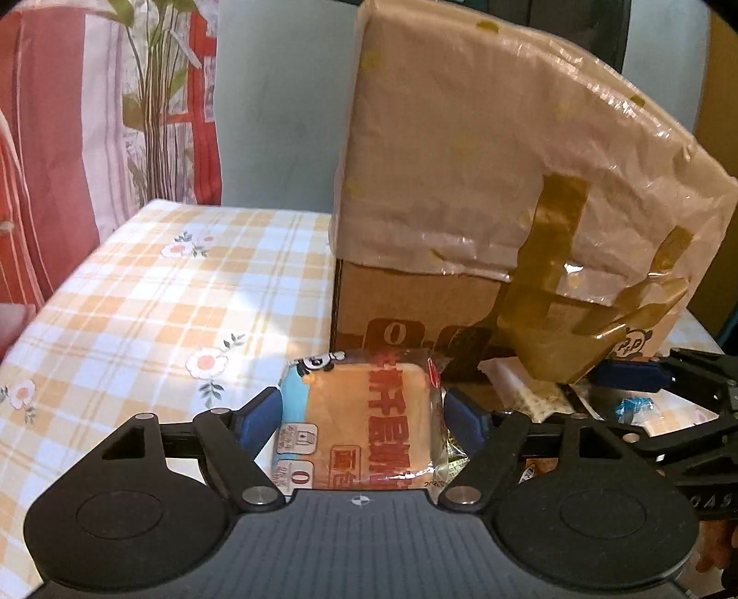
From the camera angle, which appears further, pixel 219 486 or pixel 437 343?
pixel 437 343

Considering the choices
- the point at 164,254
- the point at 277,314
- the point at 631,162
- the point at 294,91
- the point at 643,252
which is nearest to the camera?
the point at 631,162

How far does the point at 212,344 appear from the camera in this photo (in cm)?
23.6

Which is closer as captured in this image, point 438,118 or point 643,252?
point 438,118

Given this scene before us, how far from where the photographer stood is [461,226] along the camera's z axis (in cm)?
16.1

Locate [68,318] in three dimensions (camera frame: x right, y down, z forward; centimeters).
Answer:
(-26.5, 0.5, 22.9)

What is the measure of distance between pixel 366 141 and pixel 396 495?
0.134 m

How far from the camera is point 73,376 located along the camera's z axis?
0.615 ft

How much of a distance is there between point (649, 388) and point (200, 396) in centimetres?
28.5

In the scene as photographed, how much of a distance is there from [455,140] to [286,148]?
1103 mm

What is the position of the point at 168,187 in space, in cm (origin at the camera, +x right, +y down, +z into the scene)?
(-33.9, -22.1, 51.4)

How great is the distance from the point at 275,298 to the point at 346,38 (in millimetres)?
1219

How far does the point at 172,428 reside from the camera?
0.086 m

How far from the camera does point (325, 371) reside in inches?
6.95

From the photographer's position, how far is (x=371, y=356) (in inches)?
7.21

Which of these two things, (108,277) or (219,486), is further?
(108,277)

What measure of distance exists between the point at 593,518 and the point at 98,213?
526 mm

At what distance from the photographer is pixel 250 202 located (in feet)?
3.562

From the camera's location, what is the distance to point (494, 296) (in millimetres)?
187

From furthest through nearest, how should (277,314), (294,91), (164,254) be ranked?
(294,91)
(164,254)
(277,314)

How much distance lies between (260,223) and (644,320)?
1.345 ft

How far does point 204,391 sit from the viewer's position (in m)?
0.204

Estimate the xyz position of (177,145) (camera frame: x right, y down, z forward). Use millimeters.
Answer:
(-323, -294, 495)
